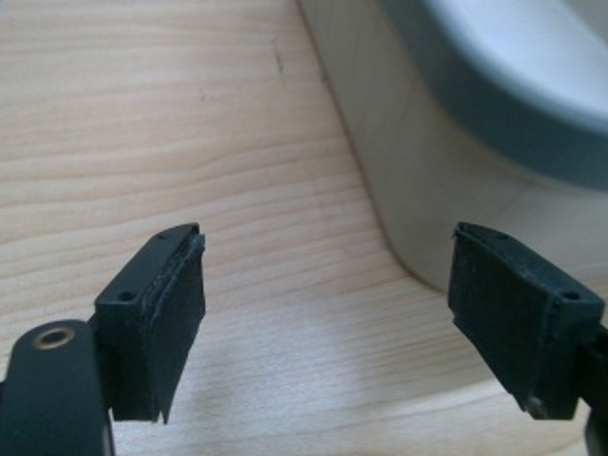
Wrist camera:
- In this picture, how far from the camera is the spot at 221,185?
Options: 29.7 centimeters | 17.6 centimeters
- 17.6 centimeters
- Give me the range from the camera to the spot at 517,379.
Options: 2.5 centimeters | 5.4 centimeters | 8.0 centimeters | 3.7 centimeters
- 8.0 centimeters
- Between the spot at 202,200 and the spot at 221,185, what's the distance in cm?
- 1.1 centimeters
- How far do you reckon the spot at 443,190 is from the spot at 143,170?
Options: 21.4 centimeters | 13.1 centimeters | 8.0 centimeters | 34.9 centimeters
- 13.1 centimeters
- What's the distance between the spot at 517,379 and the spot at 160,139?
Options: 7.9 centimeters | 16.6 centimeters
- 16.6 centimeters
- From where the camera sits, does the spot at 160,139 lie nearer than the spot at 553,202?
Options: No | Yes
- No
